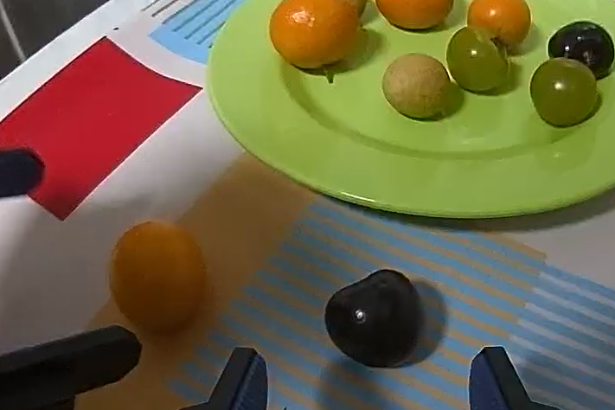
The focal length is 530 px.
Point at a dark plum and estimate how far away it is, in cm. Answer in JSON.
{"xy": [374, 317], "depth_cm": 14.1}
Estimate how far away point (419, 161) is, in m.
0.191
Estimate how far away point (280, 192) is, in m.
0.199
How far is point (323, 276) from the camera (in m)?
0.174
